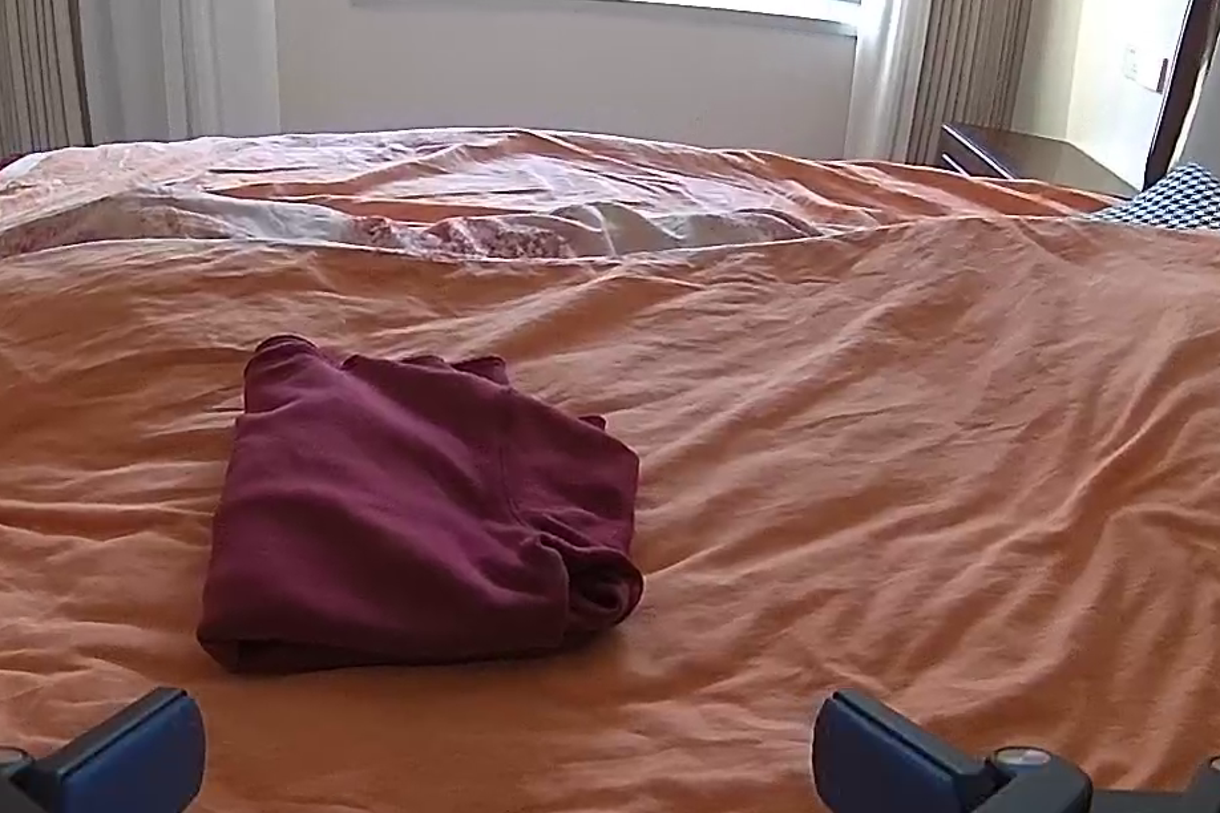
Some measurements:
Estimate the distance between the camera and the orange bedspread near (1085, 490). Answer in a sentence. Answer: That's 60.7 centimeters.
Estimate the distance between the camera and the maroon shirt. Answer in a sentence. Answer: That's 57.2 centimeters.
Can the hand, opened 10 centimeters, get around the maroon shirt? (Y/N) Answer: N.
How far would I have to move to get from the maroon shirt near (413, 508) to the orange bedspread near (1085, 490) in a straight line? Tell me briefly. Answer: About 45.5 centimeters, straight-line.
